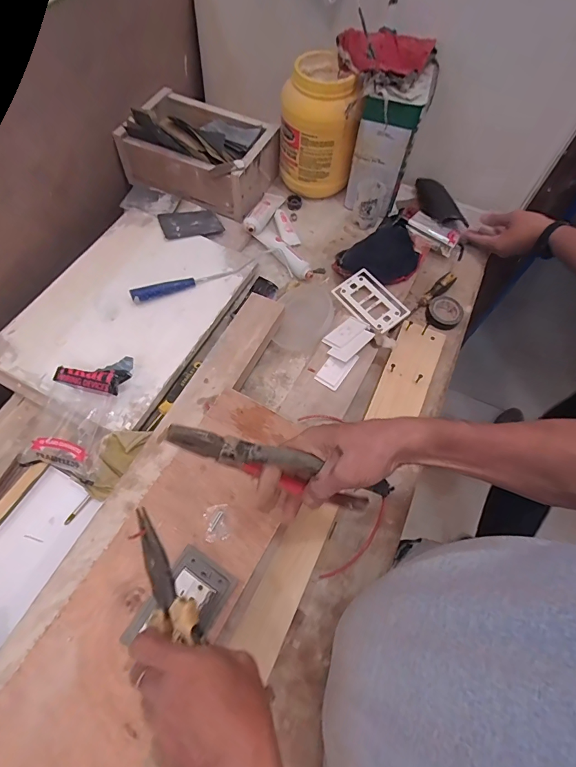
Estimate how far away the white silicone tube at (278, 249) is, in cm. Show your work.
Edge pixels: (261, 232), (307, 278)
Real size across the view ≈ 12.9 cm
Size in pixels = √((307 - 261)² + (278 - 232)²) = 65 px
Focal length ≈ 390 px
Depth = focal length × real size / size in pixels = 390 × 12.9 / 65 = 77.4 cm
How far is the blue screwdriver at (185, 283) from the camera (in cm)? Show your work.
Edge pixels: (129, 294), (255, 262)
Real size across the view ≈ 22.9 cm
Size in pixels = √((255 - 129)² + (294 - 262)²) = 130 px
Depth = focal length × real size / size in pixels = 390 × 22.9 / 130 = 68.7 cm
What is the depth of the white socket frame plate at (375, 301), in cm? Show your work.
Edge pixels: (345, 280), (396, 326)
Real size across the view ≈ 12.0 cm
Size in pixels = √((396 - 345)² + (326 - 280)²) = 69 px
Depth = focal length × real size / size in pixels = 390 × 12.0 / 69 = 67.8 cm
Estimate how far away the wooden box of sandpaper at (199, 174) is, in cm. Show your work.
Edge pixels: (115, 129), (272, 184)
Real size across the view ≈ 35.3 cm
Size in pixels = √((272 - 115)² + (184 - 129)²) = 166 px
Depth = focal length × real size / size in pixels = 390 × 35.3 / 166 = 82.9 cm
